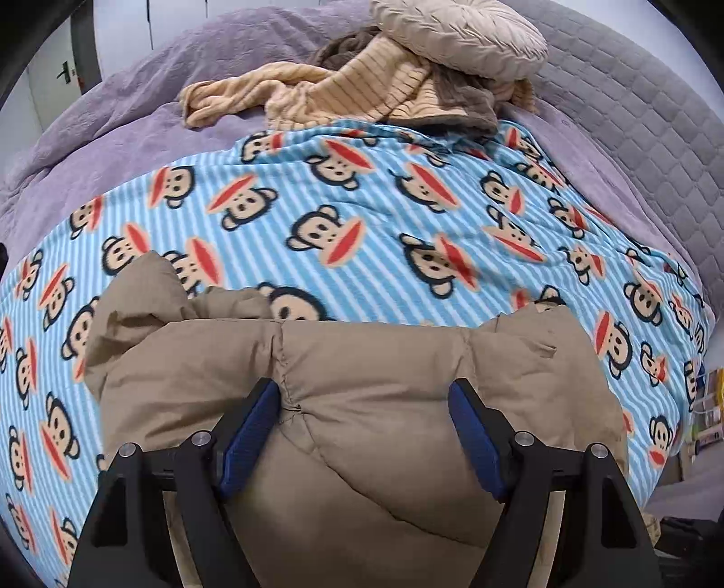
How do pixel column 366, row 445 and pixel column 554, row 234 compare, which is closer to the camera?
The closer one is pixel column 366, row 445.
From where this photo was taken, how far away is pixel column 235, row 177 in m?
About 0.293m.
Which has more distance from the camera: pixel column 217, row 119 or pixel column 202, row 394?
My answer is pixel column 217, row 119.
